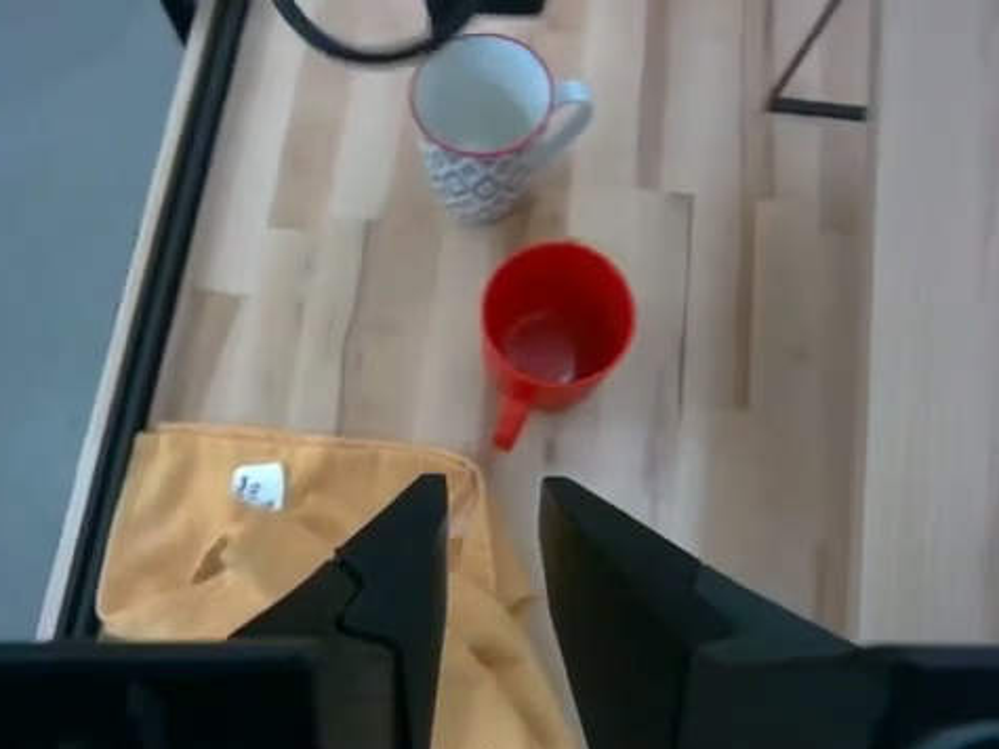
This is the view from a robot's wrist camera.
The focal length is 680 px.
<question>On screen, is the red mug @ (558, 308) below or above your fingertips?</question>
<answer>above</answer>
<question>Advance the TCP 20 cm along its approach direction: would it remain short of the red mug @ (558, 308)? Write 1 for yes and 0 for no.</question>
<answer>1</answer>
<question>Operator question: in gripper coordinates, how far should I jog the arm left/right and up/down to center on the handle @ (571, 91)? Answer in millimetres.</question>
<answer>right: 72 mm, up: 83 mm</answer>
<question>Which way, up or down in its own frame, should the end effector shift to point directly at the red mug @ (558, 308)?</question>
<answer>down</answer>
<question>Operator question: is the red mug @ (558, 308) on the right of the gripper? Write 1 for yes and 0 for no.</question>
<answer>1</answer>
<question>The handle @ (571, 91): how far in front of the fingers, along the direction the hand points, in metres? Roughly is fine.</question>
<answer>0.35 m</answer>
